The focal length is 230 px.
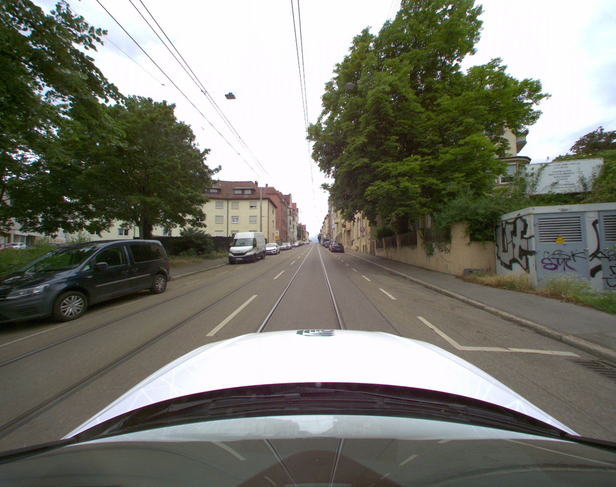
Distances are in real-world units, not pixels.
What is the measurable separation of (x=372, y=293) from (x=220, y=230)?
4203 cm

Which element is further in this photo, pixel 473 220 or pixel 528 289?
pixel 473 220

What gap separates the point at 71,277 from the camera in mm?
5032

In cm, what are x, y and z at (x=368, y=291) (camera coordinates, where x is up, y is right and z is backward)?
(-154, 181, -733)

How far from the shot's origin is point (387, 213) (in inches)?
501

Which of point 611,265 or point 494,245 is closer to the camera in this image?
point 611,265

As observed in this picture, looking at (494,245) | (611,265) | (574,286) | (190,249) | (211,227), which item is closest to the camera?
(574,286)

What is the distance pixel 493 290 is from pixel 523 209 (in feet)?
8.93

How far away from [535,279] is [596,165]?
5.87 m

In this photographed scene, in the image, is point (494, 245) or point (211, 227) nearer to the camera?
point (494, 245)

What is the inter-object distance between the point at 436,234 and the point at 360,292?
641 centimetres

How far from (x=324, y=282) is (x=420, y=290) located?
333 centimetres

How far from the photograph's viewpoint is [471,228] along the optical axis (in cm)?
920

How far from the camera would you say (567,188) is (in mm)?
8834

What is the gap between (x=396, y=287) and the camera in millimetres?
7957

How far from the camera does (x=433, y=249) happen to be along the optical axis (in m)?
11.1

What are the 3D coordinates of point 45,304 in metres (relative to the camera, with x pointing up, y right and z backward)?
(-1.21, -5.23, -4.52)

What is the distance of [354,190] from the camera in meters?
14.7

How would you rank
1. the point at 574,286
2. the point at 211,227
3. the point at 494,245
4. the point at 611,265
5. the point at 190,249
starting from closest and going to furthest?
the point at 574,286 < the point at 611,265 < the point at 494,245 < the point at 190,249 < the point at 211,227

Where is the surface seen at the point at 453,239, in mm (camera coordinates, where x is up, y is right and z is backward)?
(129, 5918, -9637)

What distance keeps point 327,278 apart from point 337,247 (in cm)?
2351

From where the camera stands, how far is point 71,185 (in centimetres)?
1418

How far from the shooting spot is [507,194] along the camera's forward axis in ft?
29.1
